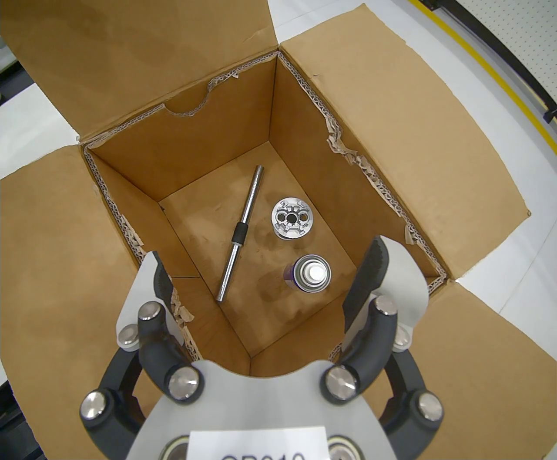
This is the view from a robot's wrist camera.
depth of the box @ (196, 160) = 310 millimetres.
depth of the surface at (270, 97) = 280 millimetres.
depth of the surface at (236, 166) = 360 millimetres.
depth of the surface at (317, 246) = 342 millimetres.
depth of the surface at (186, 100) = 219 millimetres.
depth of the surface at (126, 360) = 80 millimetres.
